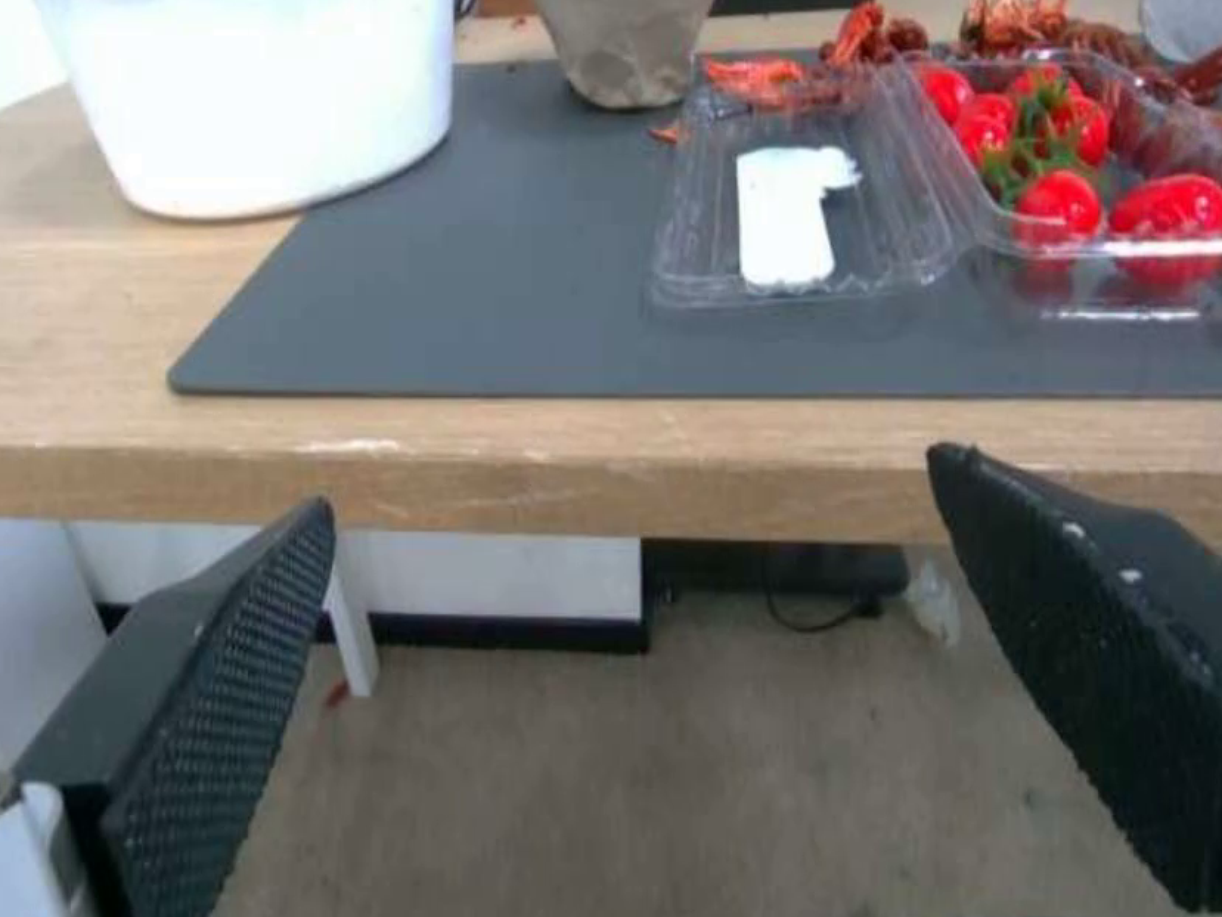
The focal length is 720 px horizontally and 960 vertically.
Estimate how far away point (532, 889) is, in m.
0.879
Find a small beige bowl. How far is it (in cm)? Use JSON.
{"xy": [627, 5], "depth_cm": 38.1}
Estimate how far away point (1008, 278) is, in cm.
23.6
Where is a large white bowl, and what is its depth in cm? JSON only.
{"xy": [250, 71], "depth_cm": 32.0}
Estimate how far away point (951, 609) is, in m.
1.110
